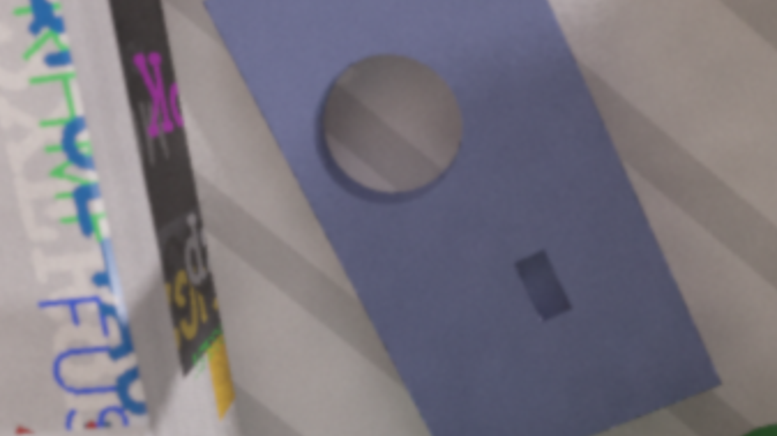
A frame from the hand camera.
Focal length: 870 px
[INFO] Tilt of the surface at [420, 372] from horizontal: 0 degrees
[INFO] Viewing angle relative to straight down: 13 degrees
